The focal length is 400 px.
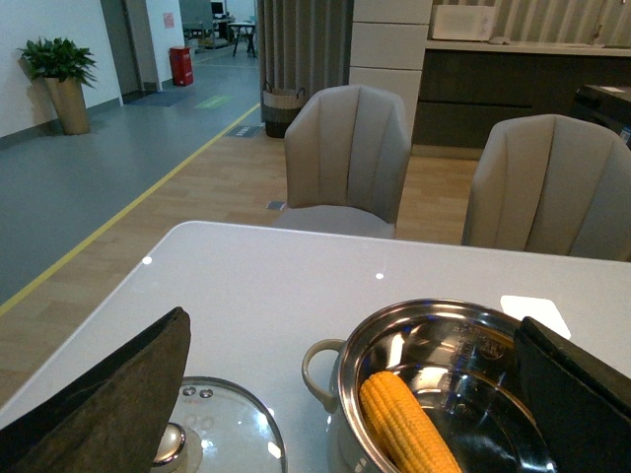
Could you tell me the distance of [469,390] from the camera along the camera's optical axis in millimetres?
431

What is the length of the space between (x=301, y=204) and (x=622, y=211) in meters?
1.018

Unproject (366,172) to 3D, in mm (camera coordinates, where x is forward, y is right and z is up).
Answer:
(1438, 186, 255)

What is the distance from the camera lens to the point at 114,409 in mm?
68

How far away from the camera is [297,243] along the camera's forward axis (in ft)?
2.738

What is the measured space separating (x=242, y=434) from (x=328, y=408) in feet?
0.418

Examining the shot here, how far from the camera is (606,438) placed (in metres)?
0.072

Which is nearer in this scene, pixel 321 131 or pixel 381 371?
pixel 381 371

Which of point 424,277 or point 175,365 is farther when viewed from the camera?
point 424,277

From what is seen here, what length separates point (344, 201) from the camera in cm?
154.8

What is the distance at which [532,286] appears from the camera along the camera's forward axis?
0.715 meters

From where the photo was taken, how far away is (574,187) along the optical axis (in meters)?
1.102

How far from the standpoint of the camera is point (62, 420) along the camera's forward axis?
6.2 centimetres

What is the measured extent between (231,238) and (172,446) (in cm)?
51.8

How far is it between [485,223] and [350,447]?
3.310 ft

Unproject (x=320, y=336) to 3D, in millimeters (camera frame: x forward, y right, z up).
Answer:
(591, 8, -141)

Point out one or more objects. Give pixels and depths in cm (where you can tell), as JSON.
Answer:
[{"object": "corn", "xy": [404, 429], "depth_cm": 34.6}, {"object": "pot", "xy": [320, 370]}]

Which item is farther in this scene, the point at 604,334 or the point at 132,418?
the point at 604,334
